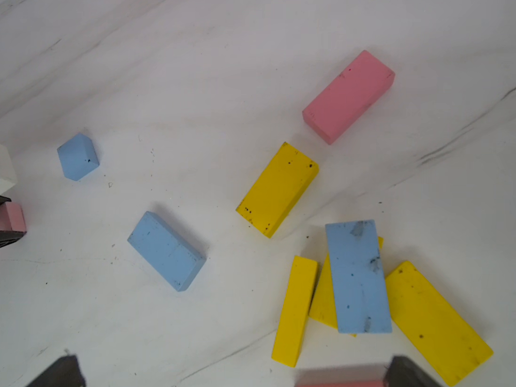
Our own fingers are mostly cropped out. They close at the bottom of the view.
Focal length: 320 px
[request] Compute the lateral displacement of the blue block seen at x=161, y=246 from the center of the fingertips. Measure in centimetres. Leave out the unit. Use signs: + is left.
[reply] 5.6
[request] Need the vertical delta between the gripper's pointing axis and the dusky pink block seen at x=339, y=105 in end-effector coordinates. Measure in centimetres. Leave out the unit. Positive means down.
[reply] -4.3
[request] how far is the dusky pink block seen at x=339, y=105 off the gripper centerline, left or right, in centimetres? Leave out the unit. Positive means left.
[reply] -7.7
[request] State the lateral offset of the blue square seen at x=76, y=152 with respect to the gripper tips. Measure in centimetres. Leave out the unit. Positive means left.
[reply] 14.4
[request] In this picture, how far from the camera is the blue square seen at x=76, y=152, in centimetres? Leave out the unit.
[reply] 29.1
[request] How far forward is the dusky pink block seen at x=339, y=105, measured from the fingertips along where the gripper points, in centimetres? Leave out the unit.
[reply] 16.8
[request] How far in front of the tool tip does the blue block seen at x=161, y=246 sit along the gripper's pointing direction, ignoring sideways offset, in centimetres? Leave out the unit.
[reply] 14.2
